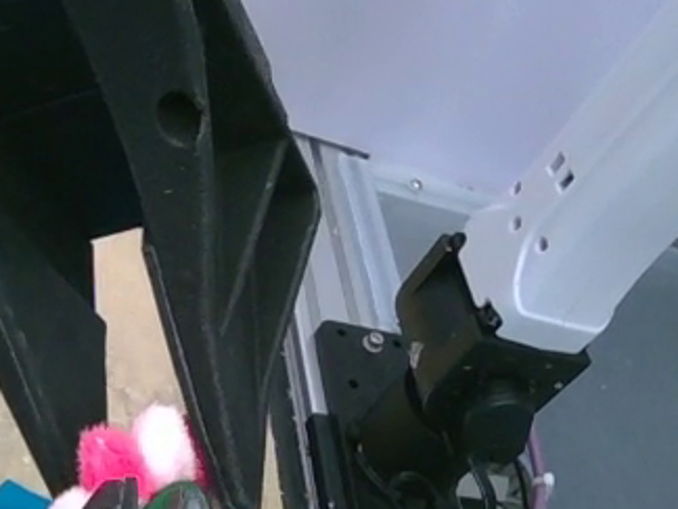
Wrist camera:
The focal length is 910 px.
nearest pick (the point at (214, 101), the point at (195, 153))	point at (195, 153)
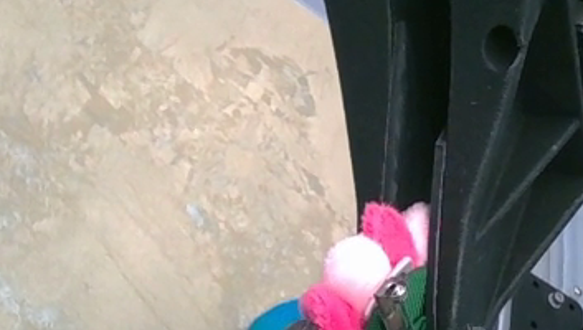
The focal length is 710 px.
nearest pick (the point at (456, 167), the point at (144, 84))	point at (456, 167)
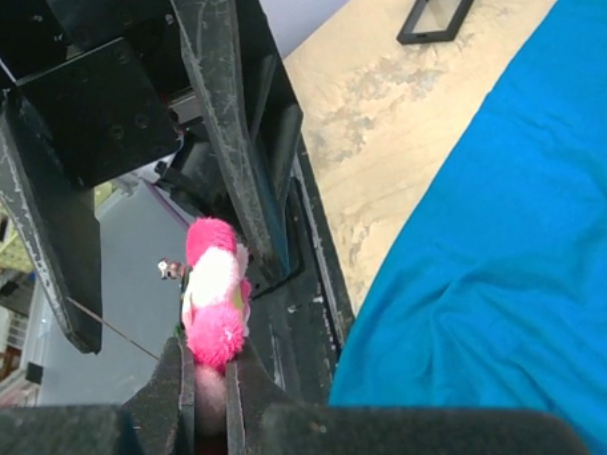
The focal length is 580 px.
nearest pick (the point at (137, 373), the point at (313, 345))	point at (313, 345)
